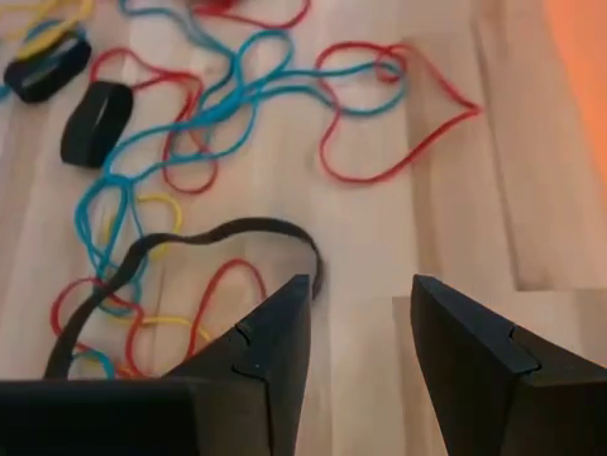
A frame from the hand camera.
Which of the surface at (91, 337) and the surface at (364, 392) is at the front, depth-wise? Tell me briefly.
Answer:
I'd say the surface at (364, 392).
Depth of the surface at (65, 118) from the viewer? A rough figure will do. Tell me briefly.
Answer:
269 mm from the camera.
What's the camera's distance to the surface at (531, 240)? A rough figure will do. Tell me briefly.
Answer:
About 192 mm.
